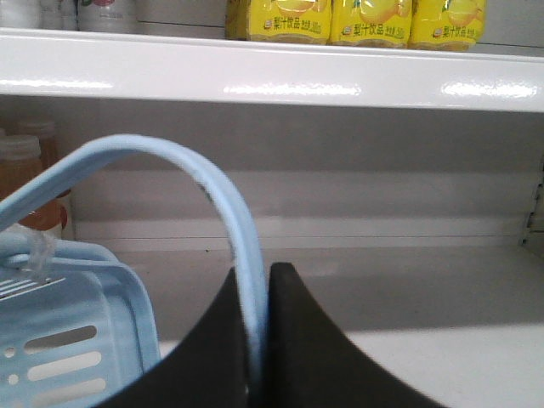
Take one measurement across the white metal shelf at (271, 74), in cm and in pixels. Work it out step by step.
Actual span ≈ 3.2 cm
Edges: (270, 102), (273, 43)
Span in the image = √((273 - 270)² + (102 - 43)²) = 59 px
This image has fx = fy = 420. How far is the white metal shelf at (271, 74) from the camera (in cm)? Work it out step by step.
Distance = focal length · actual span / span in the image = 420 · 3.2 / 59 = 22.8 cm
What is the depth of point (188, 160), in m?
0.113
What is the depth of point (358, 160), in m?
0.636
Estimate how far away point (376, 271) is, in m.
0.602
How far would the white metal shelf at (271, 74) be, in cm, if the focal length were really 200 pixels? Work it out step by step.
Distance = focal length · actual span / span in the image = 200 · 3.2 / 59 = 10.8 cm
